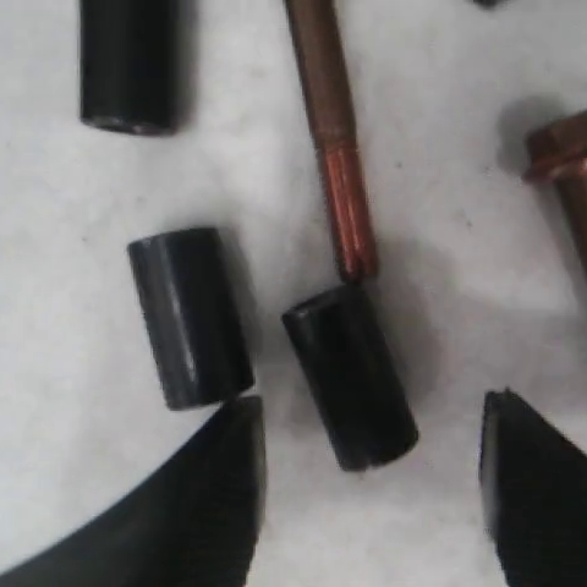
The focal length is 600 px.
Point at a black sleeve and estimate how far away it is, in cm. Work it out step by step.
Location: (350, 376)
Edge pixels: (320, 294), (385, 464)
Apparent span = sqrt((385 - 320)**2 + (464 - 294)**2) = 182 px
Physical span ~ 3.7 cm
Distance = focal length * physical span / apparent span = 600 * 3.7 / 182 = 12.2 cm
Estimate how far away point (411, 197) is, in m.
0.137
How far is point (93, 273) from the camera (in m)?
0.135
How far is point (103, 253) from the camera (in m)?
0.134
